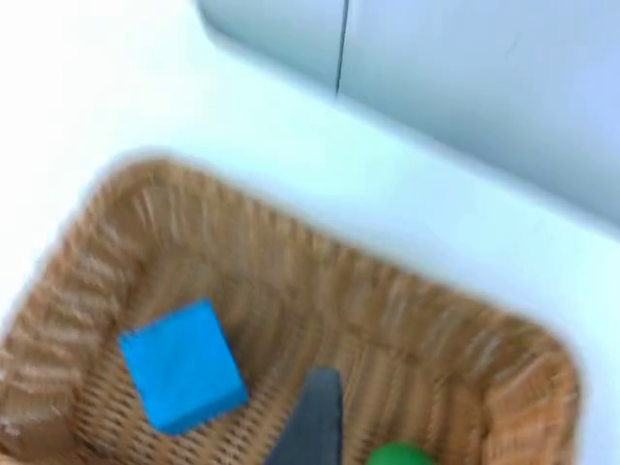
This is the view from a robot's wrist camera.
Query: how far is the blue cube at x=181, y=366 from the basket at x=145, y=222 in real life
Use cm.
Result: 10.1 cm
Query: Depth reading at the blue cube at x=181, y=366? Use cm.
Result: 29.6 cm
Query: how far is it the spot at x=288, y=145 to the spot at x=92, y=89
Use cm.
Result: 14.4 cm
